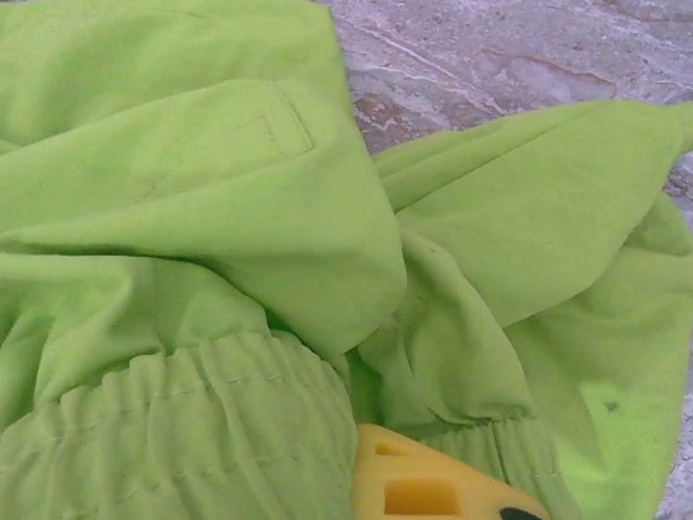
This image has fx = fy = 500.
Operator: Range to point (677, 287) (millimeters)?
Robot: 191 millimeters.
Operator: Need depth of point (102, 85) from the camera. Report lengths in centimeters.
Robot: The camera is 21.9 centimeters from point (102, 85).
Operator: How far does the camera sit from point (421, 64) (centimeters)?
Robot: I'd say 25.6 centimeters.
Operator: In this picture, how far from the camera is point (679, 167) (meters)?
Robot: About 0.234 meters.
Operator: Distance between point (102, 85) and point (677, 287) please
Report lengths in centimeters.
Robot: Roughly 25.3 centimeters in a straight line.
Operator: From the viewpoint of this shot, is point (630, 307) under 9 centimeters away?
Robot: No
